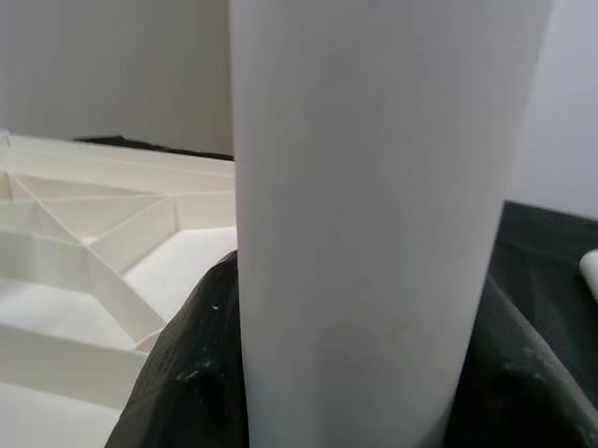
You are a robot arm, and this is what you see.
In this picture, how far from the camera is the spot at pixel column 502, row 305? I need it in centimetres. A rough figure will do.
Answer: The depth is 6 centimetres.
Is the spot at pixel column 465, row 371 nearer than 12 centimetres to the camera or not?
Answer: Yes
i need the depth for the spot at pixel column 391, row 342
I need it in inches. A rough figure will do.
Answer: Depth: 2 inches.
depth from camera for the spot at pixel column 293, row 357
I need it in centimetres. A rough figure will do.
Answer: About 6 centimetres from the camera.
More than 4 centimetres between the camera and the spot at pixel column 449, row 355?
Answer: Yes
